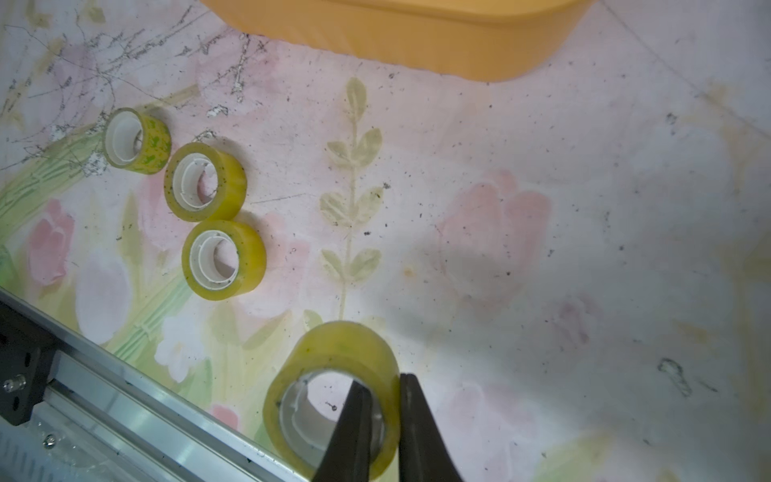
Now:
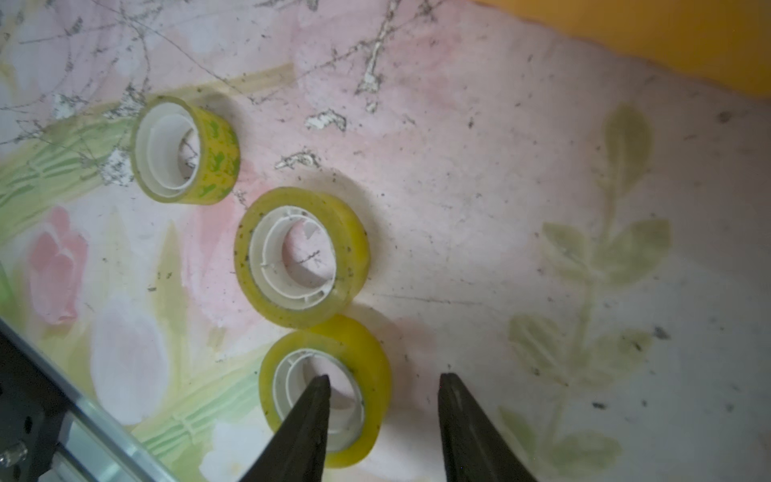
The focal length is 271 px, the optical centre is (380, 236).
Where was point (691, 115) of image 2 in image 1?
[379, 77]
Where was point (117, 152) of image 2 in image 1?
[94, 154]
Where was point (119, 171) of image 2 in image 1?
[95, 166]
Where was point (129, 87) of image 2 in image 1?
[102, 113]
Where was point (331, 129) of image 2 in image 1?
[220, 115]
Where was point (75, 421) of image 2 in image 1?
[63, 355]
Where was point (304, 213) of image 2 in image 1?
[201, 156]
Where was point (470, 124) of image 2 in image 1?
[288, 99]
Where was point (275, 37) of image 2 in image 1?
[187, 71]
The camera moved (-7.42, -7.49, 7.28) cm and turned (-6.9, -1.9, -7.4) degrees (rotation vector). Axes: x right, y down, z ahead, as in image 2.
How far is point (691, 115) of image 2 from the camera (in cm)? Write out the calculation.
Same point in image 1: (379, 77)
Lens distortion: small, but non-square pixels can throw off triangulation
Depth by eye ~ 7.9 cm
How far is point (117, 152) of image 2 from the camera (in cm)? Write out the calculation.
Same point in image 1: (94, 154)
Lens distortion: small
Corrected for the turn = (94, 154) rotated by (6.9, 1.9, 7.4) degrees = (113, 83)
Shift in y = 83 - 152 = -69 px
Pixels from centre = 83 - 236 = -153 px
Depth = (focal length * move down - pixels from centre * move ahead) / shift = (271 * (-7.49) - (-153) * 7.28) / (-69) = (-2029.79 - (-1113.84)) / (-69) = -915.95 / (-69) = 13.3 cm
